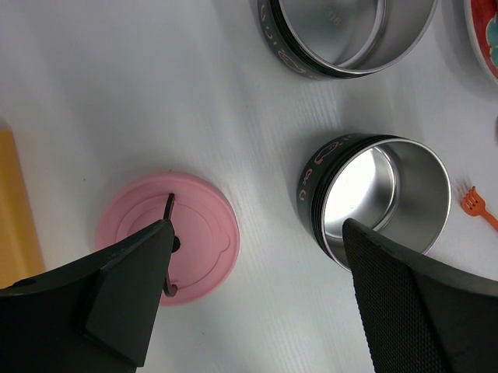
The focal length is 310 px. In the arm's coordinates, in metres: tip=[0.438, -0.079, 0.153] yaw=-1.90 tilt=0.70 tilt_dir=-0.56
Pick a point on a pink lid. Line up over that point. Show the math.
Pink lid: at (203, 217)
Going straight down, the gripper lands at: (228, 180)
Offset right in the image: about -0.024 m
Offset up in the image: about -0.029 m
Image right, in the arm's axes = (cos(yaw), sin(yaw)) = (cos(-1.90), sin(-1.90)) = (-0.323, -0.946)
Image up, in the arm's axes = (-sin(yaw), cos(yaw)) = (0.946, -0.323)
Move = offset right * image right + offset up * image up = -0.024 * (-0.323, -0.946) + (-0.029) * (0.946, -0.323) = (-0.020, 0.032) m
New position = tip + move = (0.438, -0.079) + (-0.020, 0.032) = (0.418, -0.047) m
Distance to move = sqrt((-0.020)^2 + 0.032^2) = 0.038 m
Lined up before the move (within 0.02 m)? 0.038 >= 0.02, so no
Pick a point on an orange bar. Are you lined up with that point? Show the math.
Orange bar: at (21, 262)
Going straight down, the gripper lands at: (228, 180)
Offset right in the image: about -0.168 m
Offset up in the image: about -0.055 m
Image right, in the arm's axes = (cos(yaw), sin(yaw)) = (cos(-1.90), sin(-1.90)) = (-0.323, -0.946)
Image up, in the arm's axes = (-sin(yaw), cos(yaw)) = (0.946, -0.323)
Move = offset right * image right + offset up * image up = -0.168 * (-0.323, -0.946) + (-0.055) * (0.946, -0.323) = (0.002, 0.177) m
New position = tip + move = (0.438, -0.079) + (0.002, 0.177) = (0.440, 0.098) m
Distance to move = sqrt(0.002^2 + 0.177^2) = 0.177 m
Lined up (within 0.02 m)? 0.177 >= 0.02, so no
